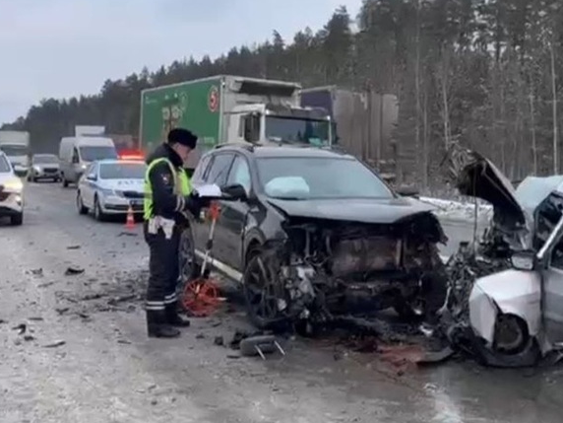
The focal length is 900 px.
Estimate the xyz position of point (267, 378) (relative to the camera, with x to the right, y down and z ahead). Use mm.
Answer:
(-107, 1256, 6827)

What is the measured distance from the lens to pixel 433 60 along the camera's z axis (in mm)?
57131

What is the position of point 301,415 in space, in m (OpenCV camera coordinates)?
(0.13, 1.32, 5.85)

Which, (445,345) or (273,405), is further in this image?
(445,345)

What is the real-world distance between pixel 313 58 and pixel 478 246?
66.9 metres

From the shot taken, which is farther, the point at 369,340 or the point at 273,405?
the point at 369,340

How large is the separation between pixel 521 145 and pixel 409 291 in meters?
44.9

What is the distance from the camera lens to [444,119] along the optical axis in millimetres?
53957

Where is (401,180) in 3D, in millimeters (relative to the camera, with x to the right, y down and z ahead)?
(5308, -1355, 39932)

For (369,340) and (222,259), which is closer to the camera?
(369,340)

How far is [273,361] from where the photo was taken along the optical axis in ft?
24.2

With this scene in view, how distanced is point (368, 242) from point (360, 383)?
1718mm

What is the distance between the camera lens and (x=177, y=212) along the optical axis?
8.55m

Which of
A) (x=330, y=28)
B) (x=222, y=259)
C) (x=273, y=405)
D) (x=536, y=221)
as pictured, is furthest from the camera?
(x=330, y=28)

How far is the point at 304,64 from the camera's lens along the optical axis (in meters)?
74.7

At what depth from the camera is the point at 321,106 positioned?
2422cm

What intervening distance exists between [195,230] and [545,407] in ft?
18.0

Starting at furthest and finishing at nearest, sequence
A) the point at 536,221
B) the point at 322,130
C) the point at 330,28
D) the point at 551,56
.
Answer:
the point at 330,28, the point at 551,56, the point at 322,130, the point at 536,221

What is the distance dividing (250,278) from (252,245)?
12.6 inches

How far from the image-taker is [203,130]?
2435 cm

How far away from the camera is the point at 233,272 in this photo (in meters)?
9.24

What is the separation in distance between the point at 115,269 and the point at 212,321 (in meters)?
3.98

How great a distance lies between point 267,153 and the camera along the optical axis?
9575mm
